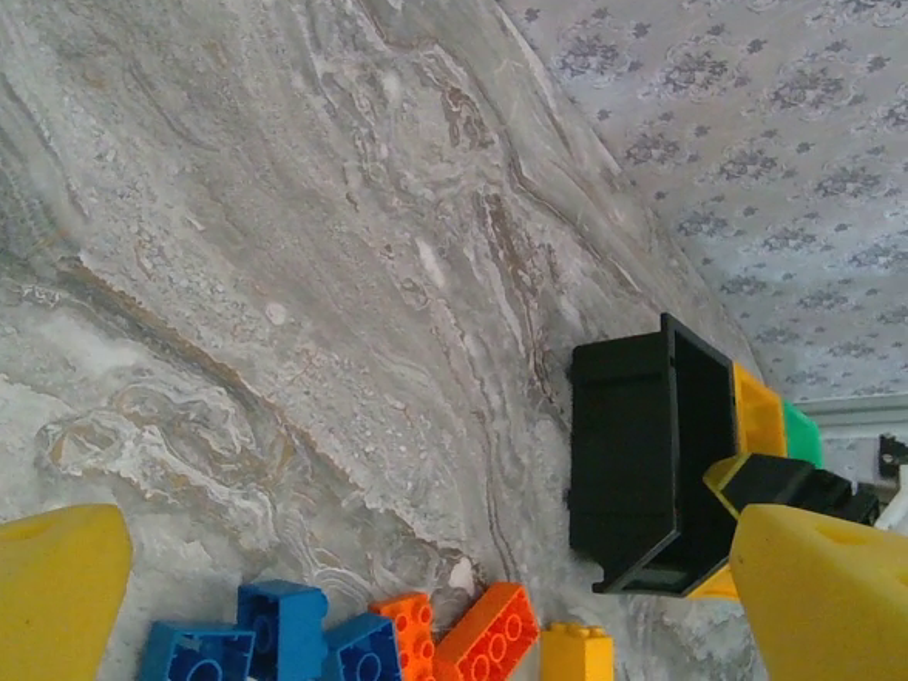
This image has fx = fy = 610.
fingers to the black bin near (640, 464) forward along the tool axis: 0.24 meters
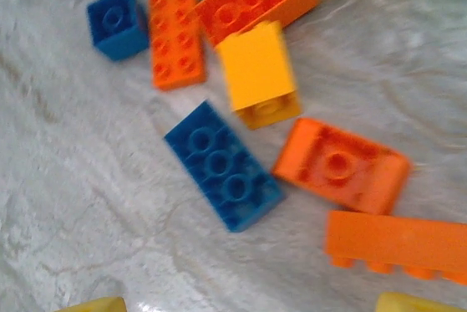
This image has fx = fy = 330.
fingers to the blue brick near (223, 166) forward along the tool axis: 0.09 meters
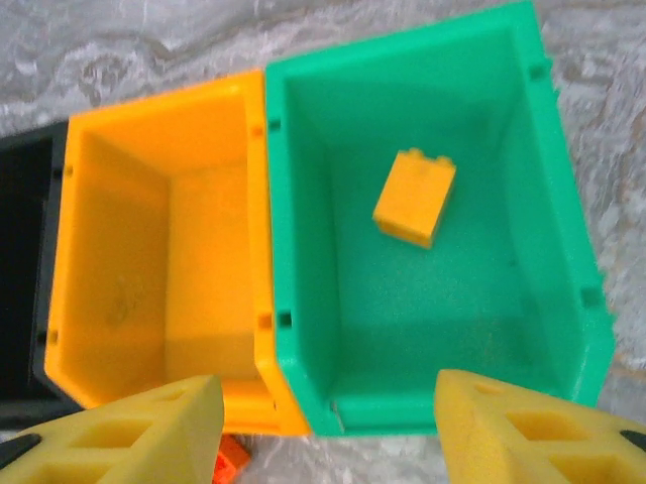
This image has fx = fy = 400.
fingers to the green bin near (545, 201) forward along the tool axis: 0.07 meters
